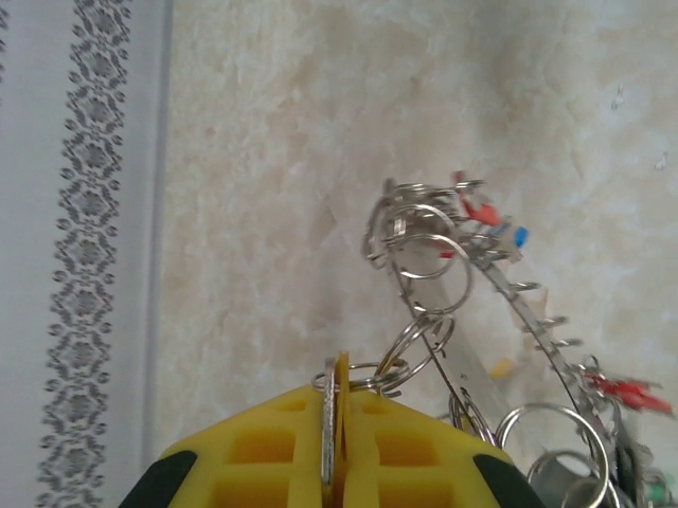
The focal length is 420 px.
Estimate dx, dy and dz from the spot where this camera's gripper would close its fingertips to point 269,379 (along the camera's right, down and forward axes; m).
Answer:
(-0.063, 0.088, 0.323)

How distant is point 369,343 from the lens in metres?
0.362

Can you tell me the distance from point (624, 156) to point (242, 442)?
1.014ft

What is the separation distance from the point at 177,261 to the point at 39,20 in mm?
311

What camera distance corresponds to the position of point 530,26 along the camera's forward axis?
314mm

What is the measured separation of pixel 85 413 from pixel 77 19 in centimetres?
47.3

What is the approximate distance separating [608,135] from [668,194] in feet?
0.175

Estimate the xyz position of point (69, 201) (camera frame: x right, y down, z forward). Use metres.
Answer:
(-0.306, -0.065, 0.481)

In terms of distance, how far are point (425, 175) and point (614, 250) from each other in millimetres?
148

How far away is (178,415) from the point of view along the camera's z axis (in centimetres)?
48.3

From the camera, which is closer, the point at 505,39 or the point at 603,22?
the point at 603,22

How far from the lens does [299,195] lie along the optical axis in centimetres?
41.9

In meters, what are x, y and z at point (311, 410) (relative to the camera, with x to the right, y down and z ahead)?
(-0.004, 0.029, 0.079)

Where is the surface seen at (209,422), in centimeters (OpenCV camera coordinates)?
(-13.5, 18.2, 45.6)

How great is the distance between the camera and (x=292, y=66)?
44.0 centimetres

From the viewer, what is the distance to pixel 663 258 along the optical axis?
0.258 metres

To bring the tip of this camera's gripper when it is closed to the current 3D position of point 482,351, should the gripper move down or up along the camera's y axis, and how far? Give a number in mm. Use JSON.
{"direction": "down", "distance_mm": 36}

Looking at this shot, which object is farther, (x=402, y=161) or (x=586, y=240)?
(x=402, y=161)

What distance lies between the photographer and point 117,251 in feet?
1.719

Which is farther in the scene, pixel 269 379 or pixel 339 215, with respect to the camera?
pixel 269 379

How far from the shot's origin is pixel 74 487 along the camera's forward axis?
466 mm

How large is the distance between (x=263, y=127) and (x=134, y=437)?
16.31 inches

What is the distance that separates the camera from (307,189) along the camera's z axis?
413mm

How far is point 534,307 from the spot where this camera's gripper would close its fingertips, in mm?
247

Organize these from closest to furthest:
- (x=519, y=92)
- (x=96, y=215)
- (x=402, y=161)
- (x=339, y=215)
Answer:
(x=519, y=92) < (x=402, y=161) < (x=339, y=215) < (x=96, y=215)

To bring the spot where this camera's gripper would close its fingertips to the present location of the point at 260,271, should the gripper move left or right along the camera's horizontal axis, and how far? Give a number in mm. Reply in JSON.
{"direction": "left", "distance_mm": 76}

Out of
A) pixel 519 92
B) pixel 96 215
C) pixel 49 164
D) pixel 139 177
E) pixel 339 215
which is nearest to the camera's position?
pixel 519 92
